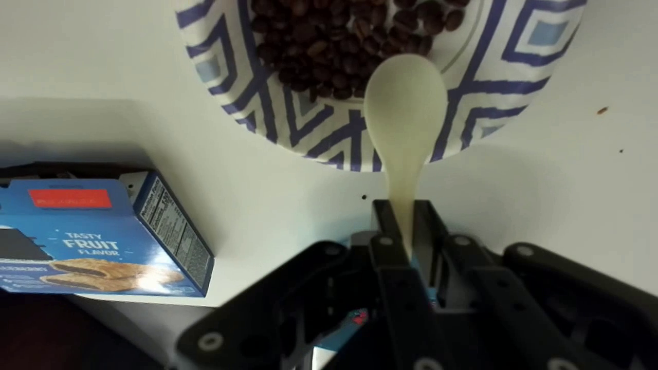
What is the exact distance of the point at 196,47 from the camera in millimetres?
149

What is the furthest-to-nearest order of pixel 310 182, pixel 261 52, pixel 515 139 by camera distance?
1. pixel 310 182
2. pixel 515 139
3. pixel 261 52

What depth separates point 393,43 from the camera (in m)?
0.176

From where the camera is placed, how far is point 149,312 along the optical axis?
130.8 cm

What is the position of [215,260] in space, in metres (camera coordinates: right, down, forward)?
(-0.118, 0.076, 0.384)

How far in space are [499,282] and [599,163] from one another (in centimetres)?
19.9

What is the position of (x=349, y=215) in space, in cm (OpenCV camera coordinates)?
(1.4, 2.3, 30.7)

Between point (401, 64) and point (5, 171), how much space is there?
0.263 meters

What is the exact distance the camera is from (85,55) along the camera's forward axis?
196mm

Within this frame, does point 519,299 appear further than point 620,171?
No

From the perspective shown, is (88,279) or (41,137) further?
(88,279)

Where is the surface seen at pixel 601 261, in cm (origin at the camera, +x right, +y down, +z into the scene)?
(24.9, 6.9, 35.0)

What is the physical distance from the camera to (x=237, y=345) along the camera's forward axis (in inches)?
3.25

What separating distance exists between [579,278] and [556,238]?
248 millimetres

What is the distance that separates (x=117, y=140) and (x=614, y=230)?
379mm

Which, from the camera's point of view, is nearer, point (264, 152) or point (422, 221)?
point (422, 221)

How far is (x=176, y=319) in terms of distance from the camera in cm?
136.3

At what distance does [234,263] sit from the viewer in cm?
38.9

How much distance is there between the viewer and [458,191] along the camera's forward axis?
0.902 ft

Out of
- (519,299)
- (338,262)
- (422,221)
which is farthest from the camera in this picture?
(422,221)

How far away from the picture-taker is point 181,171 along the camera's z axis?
0.270 m

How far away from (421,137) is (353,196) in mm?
129

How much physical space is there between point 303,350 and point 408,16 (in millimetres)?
143
